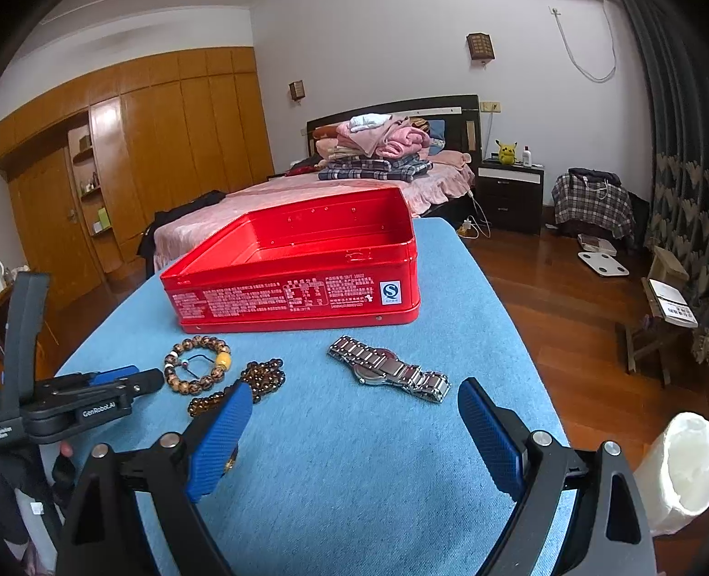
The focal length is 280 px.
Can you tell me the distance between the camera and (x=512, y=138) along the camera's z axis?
1.711m

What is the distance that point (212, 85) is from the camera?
246.7cm

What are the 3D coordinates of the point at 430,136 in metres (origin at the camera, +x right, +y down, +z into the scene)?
(0.598, -1.211, 1.942)

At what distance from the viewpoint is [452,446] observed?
121 millimetres

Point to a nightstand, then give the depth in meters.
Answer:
(510, 198), 1.617 meters

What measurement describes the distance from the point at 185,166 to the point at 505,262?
3.267 meters

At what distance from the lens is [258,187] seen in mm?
1974

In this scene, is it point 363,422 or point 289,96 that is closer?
point 363,422

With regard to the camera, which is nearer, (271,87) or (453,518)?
(453,518)

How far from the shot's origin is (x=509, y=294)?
43.26 inches

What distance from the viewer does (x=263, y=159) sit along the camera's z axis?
3.387m

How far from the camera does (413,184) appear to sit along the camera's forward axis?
4.306ft

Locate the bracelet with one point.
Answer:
(198, 365)

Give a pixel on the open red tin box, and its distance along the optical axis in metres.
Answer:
(300, 266), 0.202 metres

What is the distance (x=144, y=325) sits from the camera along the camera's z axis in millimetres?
285

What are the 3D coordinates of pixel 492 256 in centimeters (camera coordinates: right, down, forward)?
(77.1, -18.2, 143.3)

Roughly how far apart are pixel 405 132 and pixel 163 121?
2792 mm

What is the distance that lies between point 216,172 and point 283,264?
346.2 centimetres

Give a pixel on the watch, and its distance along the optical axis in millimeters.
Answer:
[392, 369], 169 millimeters

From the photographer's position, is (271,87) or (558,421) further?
(271,87)

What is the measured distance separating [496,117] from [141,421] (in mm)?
2482

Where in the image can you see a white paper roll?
(679,472)
